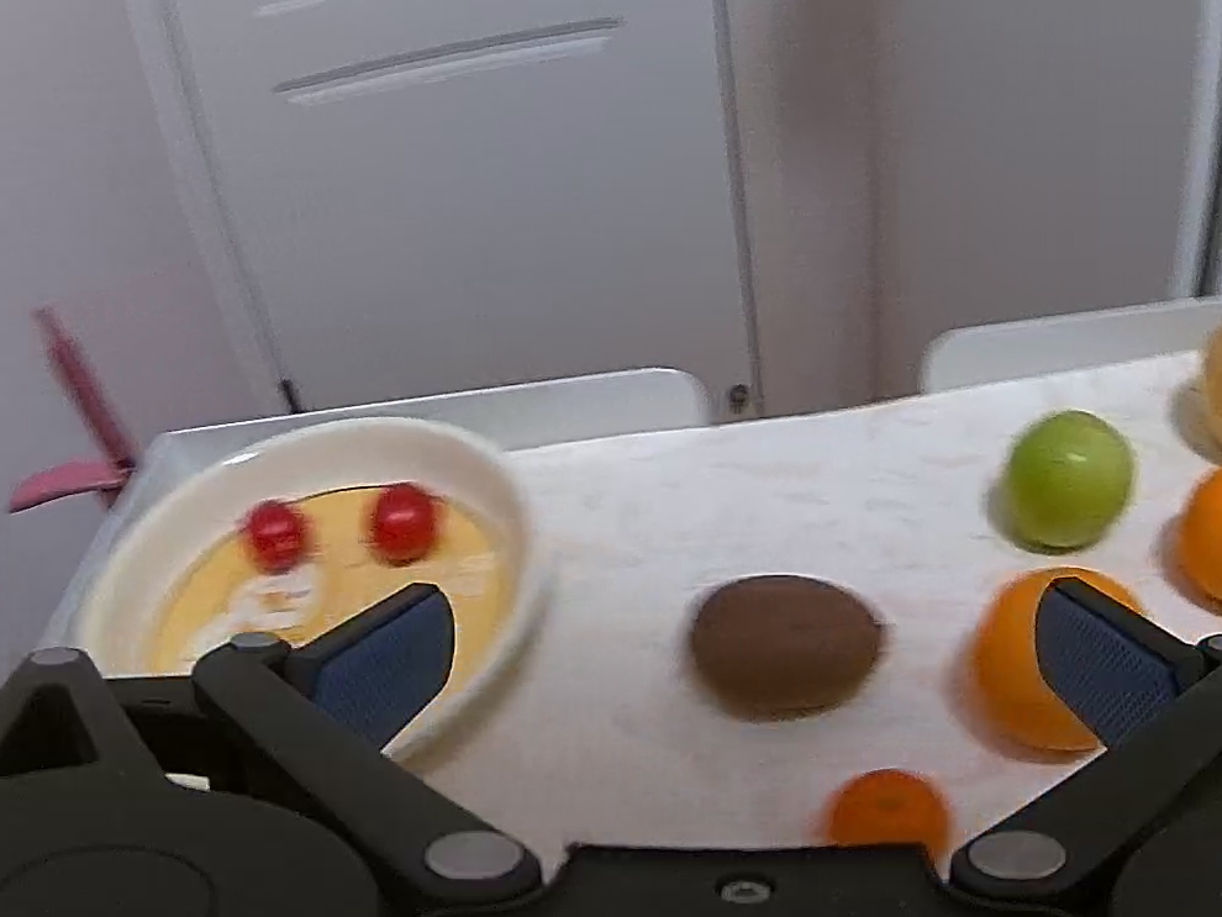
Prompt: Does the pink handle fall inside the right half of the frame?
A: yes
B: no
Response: B

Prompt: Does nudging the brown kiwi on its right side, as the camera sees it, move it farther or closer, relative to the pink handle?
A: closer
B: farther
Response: A

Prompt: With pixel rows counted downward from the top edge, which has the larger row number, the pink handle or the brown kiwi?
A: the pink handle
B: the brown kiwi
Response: B

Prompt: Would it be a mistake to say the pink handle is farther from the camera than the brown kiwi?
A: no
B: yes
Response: A

